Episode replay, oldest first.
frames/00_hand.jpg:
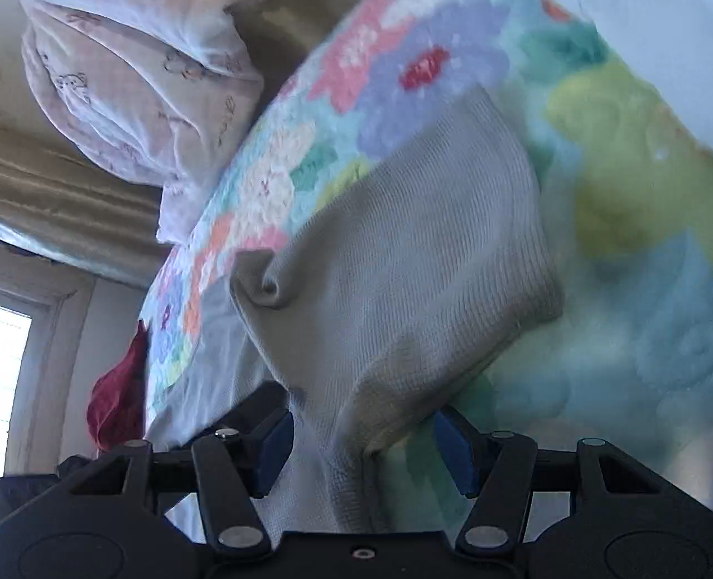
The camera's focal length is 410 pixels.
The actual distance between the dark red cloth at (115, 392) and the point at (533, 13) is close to 82 cm.
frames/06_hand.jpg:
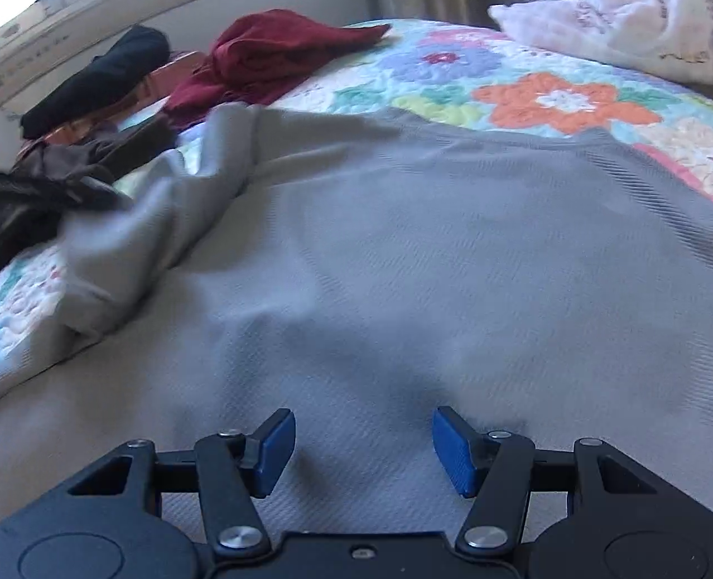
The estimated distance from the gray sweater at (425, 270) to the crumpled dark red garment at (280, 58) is 43 cm.
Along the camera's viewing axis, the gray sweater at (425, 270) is 22 cm out.
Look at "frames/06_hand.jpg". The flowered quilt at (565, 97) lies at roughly 35 cm from the camera.
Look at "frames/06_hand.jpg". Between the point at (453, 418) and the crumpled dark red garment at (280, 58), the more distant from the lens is the crumpled dark red garment at (280, 58).
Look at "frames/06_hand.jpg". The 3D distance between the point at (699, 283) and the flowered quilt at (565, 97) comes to 27 cm.
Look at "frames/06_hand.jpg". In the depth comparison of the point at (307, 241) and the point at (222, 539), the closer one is the point at (222, 539).
